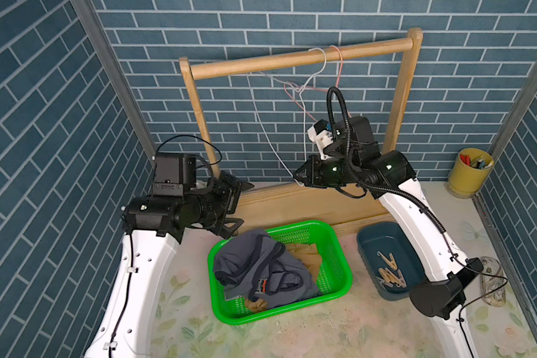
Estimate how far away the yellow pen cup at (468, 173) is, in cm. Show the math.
True span ≈ 12.1 cm
Edge pixels: (452, 165), (484, 181)
Apparent span = sqrt((484 - 452)^2 + (181 - 165)^2) = 36 px
Focal length ≈ 320 px
Depth = focal length * true span / apparent span = 320 * 12.1 / 36 = 107.6 cm
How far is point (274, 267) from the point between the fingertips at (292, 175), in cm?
25.8
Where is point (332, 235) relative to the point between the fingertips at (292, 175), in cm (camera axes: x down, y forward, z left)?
15.9, 20.9, -10.9
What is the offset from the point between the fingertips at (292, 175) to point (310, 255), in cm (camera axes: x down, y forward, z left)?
21.9, 21.7, -4.5
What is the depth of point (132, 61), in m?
0.908
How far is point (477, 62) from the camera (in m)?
0.915
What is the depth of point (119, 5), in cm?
79.8
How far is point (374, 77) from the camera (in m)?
0.952
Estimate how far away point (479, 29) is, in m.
0.850
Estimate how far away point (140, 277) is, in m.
0.435
